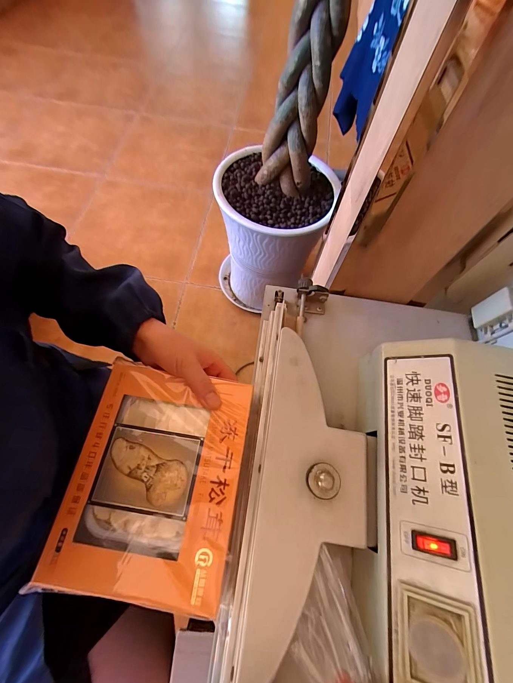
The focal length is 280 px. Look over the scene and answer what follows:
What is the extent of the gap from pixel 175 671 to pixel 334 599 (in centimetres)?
32.0

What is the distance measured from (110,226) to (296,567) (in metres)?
1.45

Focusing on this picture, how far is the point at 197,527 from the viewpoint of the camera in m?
0.26

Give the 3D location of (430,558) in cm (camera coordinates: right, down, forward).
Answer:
(13.8, 17.3, 22.4)

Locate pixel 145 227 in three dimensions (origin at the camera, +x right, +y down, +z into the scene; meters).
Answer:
(-0.502, -0.514, 1.268)

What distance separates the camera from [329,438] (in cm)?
27.9

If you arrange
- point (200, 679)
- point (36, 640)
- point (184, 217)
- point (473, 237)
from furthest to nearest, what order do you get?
1. point (184, 217)
2. point (200, 679)
3. point (36, 640)
4. point (473, 237)

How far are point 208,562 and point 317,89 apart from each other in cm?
87.1

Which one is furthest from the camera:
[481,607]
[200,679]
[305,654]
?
[200,679]

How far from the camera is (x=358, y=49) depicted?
1.10 metres

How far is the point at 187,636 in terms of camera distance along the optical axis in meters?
0.40

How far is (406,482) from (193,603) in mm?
209

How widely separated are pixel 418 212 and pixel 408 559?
1.043 ft

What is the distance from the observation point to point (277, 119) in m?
0.69

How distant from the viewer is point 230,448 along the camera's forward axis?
0.28 meters

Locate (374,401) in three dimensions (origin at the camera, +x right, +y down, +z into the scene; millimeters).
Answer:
(130, 66, 309)

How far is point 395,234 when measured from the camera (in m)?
0.32

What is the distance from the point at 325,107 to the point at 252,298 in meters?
1.11

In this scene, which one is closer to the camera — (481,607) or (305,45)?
(481,607)

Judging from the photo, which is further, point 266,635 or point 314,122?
point 314,122

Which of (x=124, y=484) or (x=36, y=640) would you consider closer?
(x=124, y=484)

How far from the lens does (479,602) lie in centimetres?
20.3

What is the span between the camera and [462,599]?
20.5 centimetres
